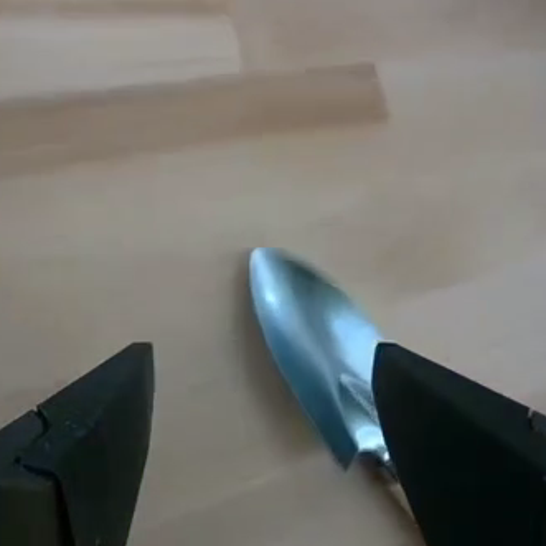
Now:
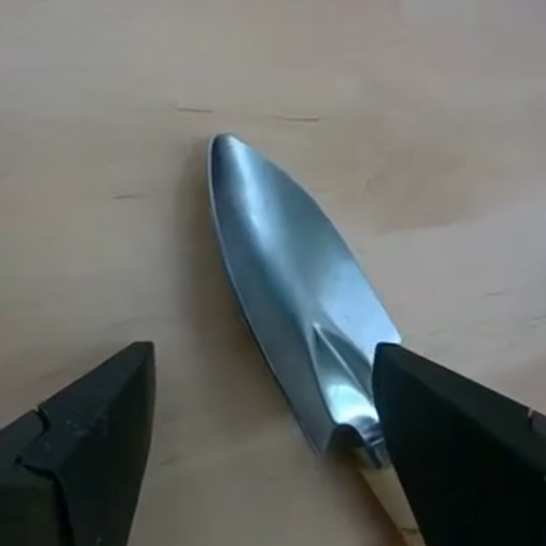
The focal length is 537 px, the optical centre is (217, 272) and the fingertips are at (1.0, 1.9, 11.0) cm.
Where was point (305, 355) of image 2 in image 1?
[332, 400]
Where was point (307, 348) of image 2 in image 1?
[333, 395]
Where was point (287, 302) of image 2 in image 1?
[316, 364]
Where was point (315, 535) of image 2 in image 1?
[347, 542]
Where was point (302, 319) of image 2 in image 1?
[329, 374]
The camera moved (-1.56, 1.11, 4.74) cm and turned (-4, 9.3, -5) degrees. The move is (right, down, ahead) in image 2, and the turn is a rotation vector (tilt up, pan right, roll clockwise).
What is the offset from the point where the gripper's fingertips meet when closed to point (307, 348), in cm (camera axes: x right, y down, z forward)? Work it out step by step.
In image 1: (333, 395)
Lens distortion: small
With the camera's turn undone = (333, 395) rotated by (4, -9.3, 5) degrees = (234, 360)
Shift in x = 234 − 307 = -73 px
Pixels from centre = 234 − 217 = 17 px
Depth = (focal length × move right − pixels from centre × move ahead) / shift = (537 × (-1.56) − 17 × 4.74) / (-73) = (-837.72 − 80.58) / (-73) = -918.3 / (-73) = 12.6 cm
Right of the camera = (x − centre x) × depth / focal length = (307 − 217) × 12.6 / 537 = 2.1 cm
Down from the camera = (y − centre y) × depth / focal length = (348 − 272) × 12.6 / 537 = 1.8 cm
From the fingertips = (right, down, depth) − fingertips = (2.1, 1.8, 12.6) − (1.0, 1.9, 11.0) = (1.1, -0.1, 1.6) cm
Between the fingers? no
